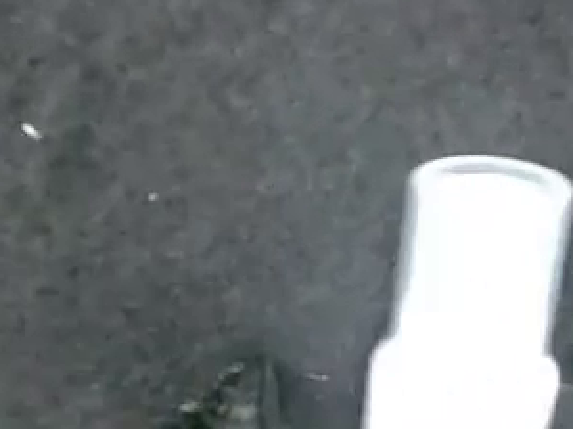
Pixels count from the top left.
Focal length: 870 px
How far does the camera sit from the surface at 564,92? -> Depth: 4.1 in.
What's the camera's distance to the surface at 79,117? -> Maybe 3.9 in.
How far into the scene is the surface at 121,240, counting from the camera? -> 4.1 in.
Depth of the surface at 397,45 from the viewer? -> 3.9 in from the camera.
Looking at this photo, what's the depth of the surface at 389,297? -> It's roughly 4.4 in from the lens.
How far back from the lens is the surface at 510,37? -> 4.0 in or so.
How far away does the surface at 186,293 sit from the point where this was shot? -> About 4.3 in.
